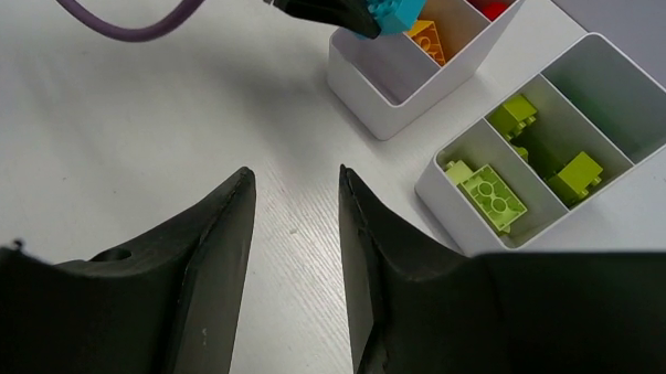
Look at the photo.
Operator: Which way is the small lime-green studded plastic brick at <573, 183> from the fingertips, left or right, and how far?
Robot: 19.3 centimetres to the right.
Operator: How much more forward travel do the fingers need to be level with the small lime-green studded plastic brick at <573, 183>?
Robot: Roughly 8.6 centimetres.
